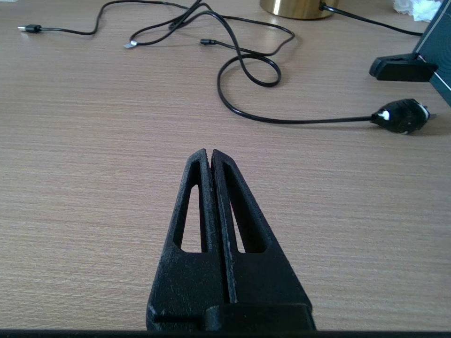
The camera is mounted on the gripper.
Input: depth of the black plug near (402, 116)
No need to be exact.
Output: Depth: 28 centimeters.
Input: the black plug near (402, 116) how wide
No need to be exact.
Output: Close to 3 centimeters.
